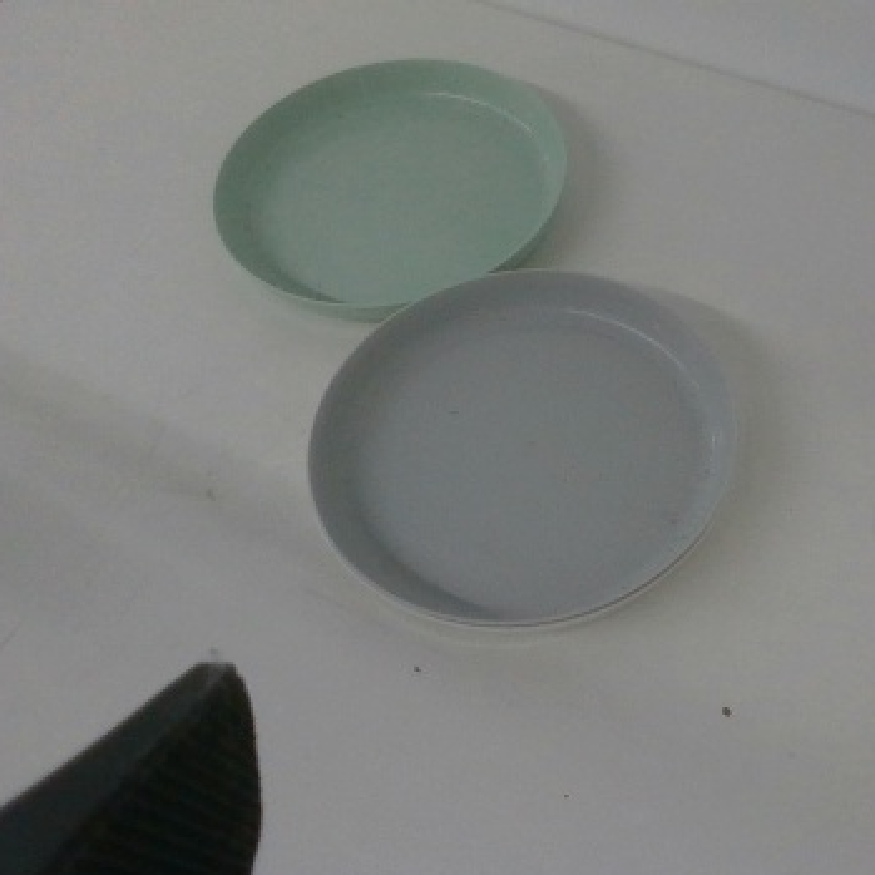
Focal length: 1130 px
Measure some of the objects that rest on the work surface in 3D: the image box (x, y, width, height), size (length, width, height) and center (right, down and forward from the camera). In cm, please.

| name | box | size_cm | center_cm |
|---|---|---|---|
| gray plate | [308, 271, 429, 356] | [18.1, 16.9, 1.6] | [3.8, 0.1, 50.1] |
| green plate | [213, 60, 354, 258] | [17.2, 16.4, 1.7] | [-2.2, -13.6, 60.6] |

